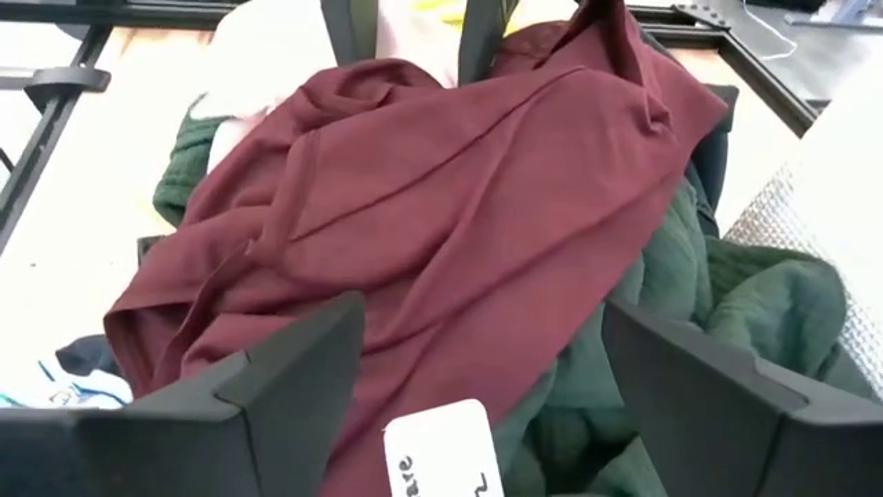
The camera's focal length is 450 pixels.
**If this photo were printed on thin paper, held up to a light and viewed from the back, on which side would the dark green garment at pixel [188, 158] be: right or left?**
right

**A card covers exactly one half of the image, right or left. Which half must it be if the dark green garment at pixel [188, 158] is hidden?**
left

